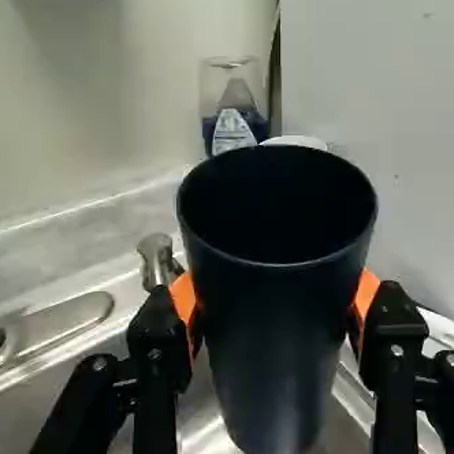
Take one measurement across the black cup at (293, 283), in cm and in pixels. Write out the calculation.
Real span ≈ 13.2 cm
Endpoints: (264, 147), (322, 416)
Span in pixels = √((322 − 264)² + (416 − 147)²) = 275 px
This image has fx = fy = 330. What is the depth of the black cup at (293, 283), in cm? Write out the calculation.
Depth = focal length × real span / span in pixels = 330 × 13.2 / 275 = 15.8 cm
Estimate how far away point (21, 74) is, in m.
0.334
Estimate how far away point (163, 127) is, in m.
0.444
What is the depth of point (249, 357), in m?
0.122
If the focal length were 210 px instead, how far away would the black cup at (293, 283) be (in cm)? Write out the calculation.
Depth = focal length × real span / span in pixels = 210 × 13.2 / 275 = 10.1 cm
